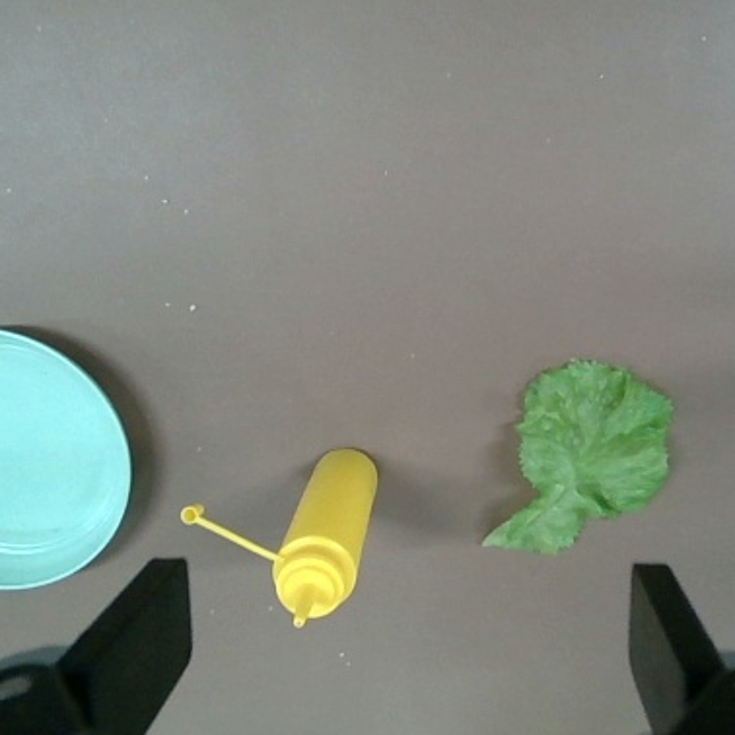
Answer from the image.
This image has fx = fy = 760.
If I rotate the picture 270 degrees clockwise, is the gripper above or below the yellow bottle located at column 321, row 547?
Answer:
above
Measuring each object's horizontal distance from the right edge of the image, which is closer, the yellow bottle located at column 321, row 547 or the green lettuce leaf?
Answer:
the green lettuce leaf
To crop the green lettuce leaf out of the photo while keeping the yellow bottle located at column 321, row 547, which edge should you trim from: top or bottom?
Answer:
top
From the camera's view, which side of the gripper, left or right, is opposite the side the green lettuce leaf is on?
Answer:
left
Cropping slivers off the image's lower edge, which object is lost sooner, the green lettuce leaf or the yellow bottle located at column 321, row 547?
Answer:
the yellow bottle
